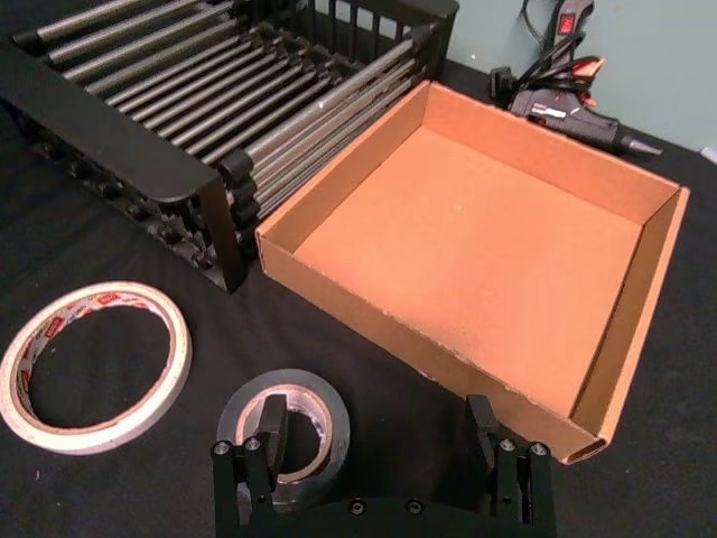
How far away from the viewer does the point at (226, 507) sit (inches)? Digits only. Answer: 5.4
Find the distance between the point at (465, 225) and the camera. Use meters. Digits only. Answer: 0.312
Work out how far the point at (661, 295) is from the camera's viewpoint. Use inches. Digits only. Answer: 11.3
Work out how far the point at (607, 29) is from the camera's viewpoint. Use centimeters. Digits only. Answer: 35.6
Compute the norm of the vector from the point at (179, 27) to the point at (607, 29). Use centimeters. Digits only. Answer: 35.6
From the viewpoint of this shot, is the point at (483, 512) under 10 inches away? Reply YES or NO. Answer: YES
